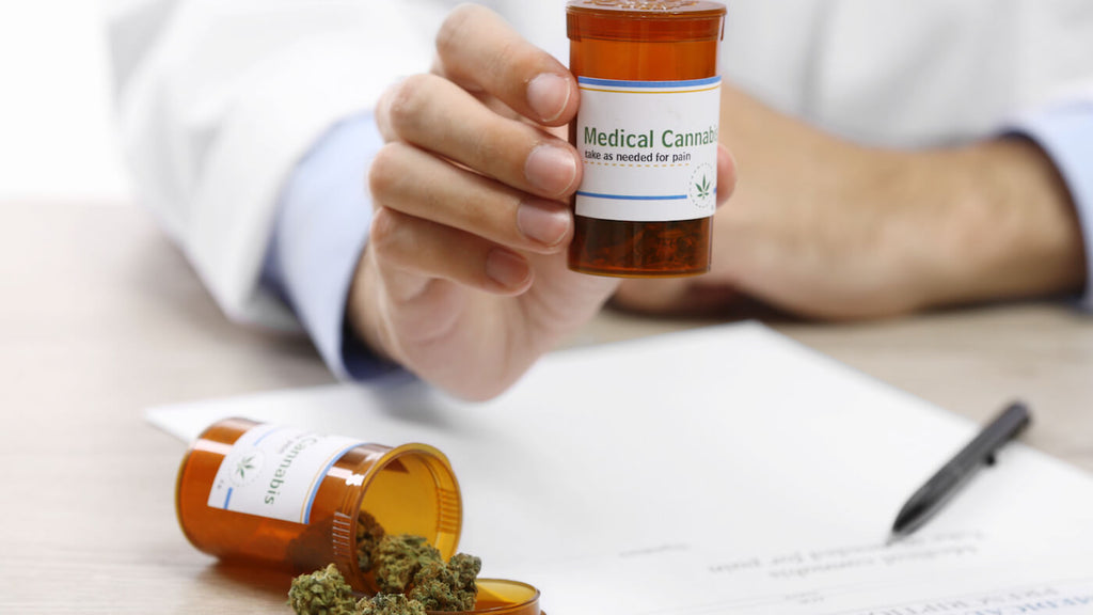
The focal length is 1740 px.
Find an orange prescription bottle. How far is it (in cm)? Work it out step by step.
Location: (322, 503)
Endpoints: (178, 471), (536, 588)
Apparent size = sqrt((536 - 178)^2 + (588 - 471)^2) = 377 px
Actual size: about 10.3 cm
Depth = focal length * actual size / apparent size = 1740 * 10.3 / 377 = 47.5 cm
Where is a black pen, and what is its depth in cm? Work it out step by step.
Location: (960, 470)
Endpoints: (889, 538), (1027, 406)
Apparent size = sqrt((1027 - 889)^2 + (538 - 406)^2) = 191 px
Actual size: about 6.0 cm
Depth = focal length * actual size / apparent size = 1740 * 6.0 / 191 = 54.7 cm
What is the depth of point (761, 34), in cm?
80.9
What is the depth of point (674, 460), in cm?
57.2
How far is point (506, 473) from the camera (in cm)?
55.8
